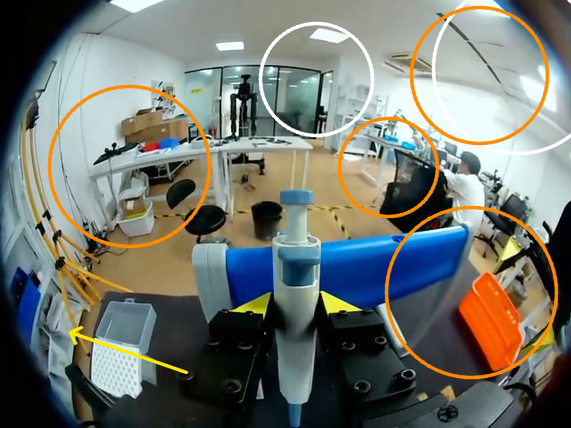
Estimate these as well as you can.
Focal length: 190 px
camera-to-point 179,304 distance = 0.32 m
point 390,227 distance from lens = 1.96 m
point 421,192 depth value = 1.03 m
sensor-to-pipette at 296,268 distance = 0.09 m
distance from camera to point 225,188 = 1.93 m
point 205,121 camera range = 4.43 m
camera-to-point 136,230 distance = 1.42 m
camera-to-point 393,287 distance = 0.15 m
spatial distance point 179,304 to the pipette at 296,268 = 0.37 m
